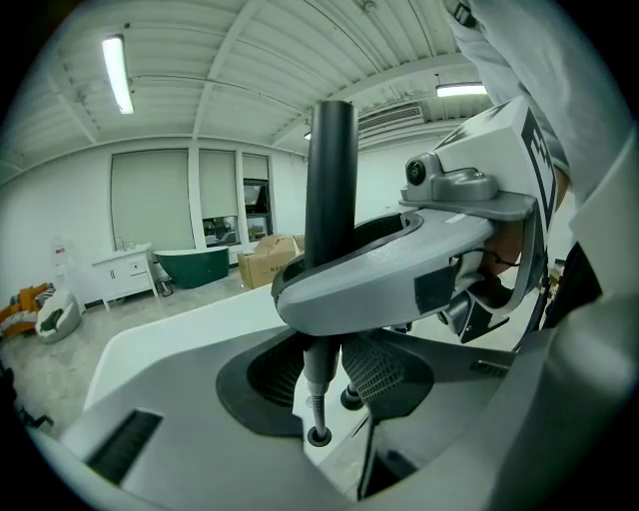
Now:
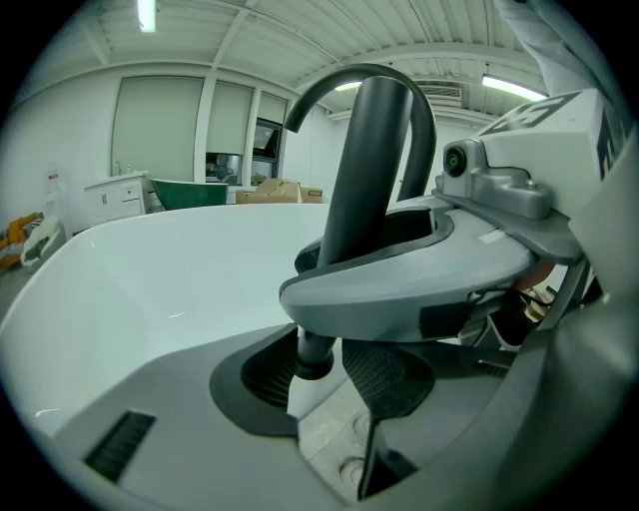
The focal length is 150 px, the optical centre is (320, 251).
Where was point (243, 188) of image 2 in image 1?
[243, 248]
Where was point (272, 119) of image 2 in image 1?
[257, 177]
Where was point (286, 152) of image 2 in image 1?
[276, 205]
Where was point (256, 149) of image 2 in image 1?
[248, 206]
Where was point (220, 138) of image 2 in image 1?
[212, 202]
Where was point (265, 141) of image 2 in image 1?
[254, 196]
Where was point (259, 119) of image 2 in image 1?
[245, 179]
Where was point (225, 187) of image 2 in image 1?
[226, 250]
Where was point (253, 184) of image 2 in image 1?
[251, 240]
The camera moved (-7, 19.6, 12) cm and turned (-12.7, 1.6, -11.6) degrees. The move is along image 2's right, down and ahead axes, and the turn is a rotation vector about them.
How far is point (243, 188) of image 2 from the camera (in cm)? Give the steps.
Same point in image 1: (243, 248)
Lens distortion: too large to triangulate
Depth ≈ 308.3 cm
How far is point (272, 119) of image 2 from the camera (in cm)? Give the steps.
Same point in image 1: (257, 177)
Lens distortion: too large to triangulate
Depth ≈ 270.5 cm
